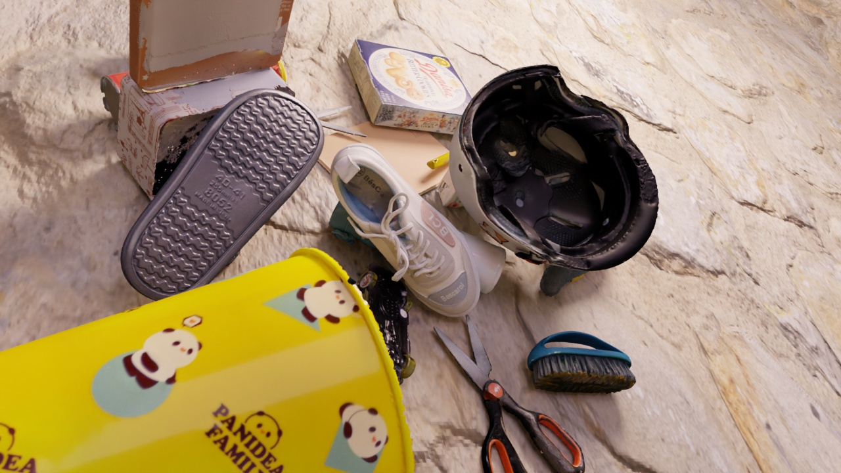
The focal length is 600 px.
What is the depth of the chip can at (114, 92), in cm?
75.7
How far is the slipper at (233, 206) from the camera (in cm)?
63.1
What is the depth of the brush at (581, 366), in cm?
73.3
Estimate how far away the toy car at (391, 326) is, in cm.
65.6
